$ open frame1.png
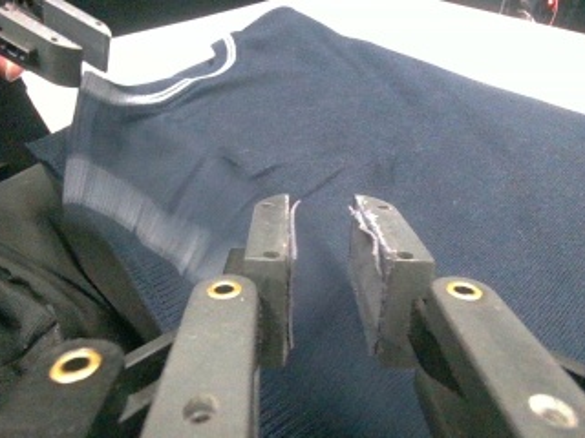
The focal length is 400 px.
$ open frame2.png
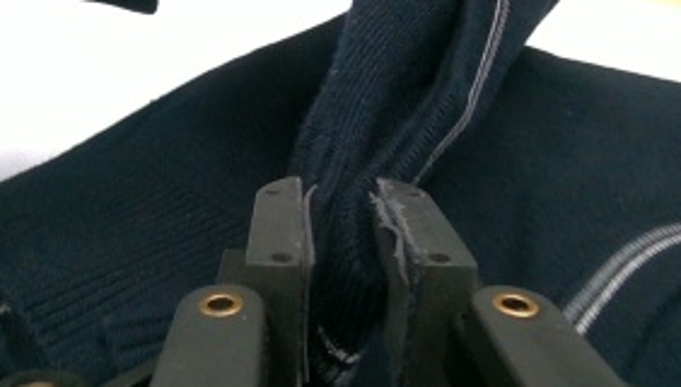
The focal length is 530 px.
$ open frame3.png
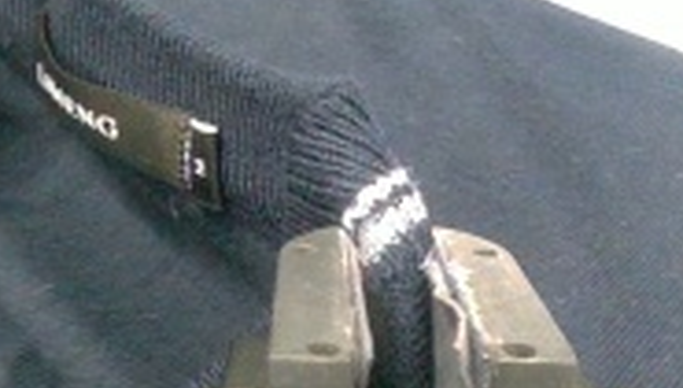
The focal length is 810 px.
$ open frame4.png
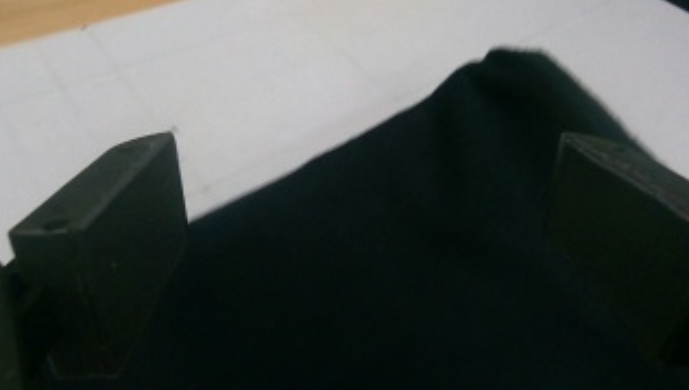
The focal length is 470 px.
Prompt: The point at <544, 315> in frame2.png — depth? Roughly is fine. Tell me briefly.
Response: 72 millimetres or so.

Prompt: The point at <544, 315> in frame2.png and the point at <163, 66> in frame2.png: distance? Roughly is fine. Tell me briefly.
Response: 314 millimetres

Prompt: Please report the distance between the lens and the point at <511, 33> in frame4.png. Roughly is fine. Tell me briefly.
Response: 334 millimetres or so.

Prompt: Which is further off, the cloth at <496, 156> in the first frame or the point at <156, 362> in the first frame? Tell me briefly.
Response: The cloth at <496, 156> in the first frame.

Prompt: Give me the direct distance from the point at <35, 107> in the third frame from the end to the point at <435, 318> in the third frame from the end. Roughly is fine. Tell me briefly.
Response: 289 millimetres

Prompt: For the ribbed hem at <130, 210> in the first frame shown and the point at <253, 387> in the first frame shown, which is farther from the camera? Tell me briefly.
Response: My answer is the ribbed hem at <130, 210> in the first frame shown.

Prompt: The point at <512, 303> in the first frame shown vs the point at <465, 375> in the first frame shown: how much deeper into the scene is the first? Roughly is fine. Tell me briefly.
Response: Close to 127 millimetres.

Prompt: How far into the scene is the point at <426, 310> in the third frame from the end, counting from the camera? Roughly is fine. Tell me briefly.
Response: Close to 79 millimetres.

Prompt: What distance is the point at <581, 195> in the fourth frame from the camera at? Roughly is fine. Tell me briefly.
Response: Its depth is about 93 millimetres.

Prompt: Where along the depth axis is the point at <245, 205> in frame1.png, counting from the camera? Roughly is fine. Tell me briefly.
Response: It's about 237 millimetres away.

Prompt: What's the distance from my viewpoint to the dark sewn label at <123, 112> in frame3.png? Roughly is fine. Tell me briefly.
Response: Around 155 millimetres.

